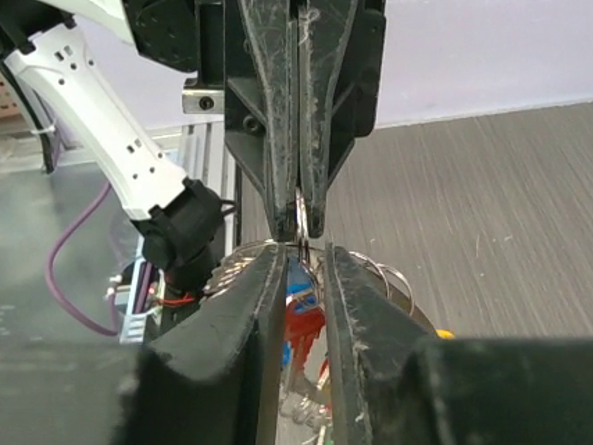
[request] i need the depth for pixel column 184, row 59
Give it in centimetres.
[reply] 32.2 centimetres
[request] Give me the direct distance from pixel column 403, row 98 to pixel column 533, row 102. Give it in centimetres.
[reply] 22.2 centimetres
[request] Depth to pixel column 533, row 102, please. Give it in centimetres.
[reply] 88.3 centimetres
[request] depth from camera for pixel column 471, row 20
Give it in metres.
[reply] 0.773 metres
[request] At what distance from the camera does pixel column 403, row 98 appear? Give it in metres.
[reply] 0.869 metres
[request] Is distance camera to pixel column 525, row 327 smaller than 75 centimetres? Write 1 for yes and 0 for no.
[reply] 1
